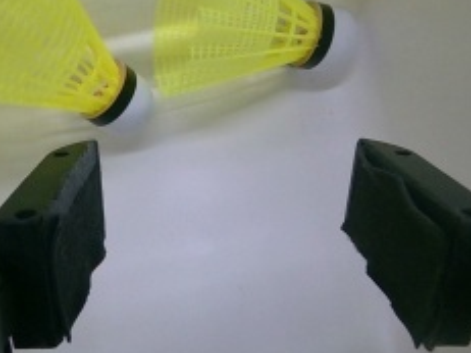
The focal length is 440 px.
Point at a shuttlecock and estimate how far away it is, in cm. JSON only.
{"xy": [239, 29], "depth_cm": 14.9}
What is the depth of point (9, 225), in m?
0.073
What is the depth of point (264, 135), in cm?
19.5
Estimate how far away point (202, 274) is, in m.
0.192
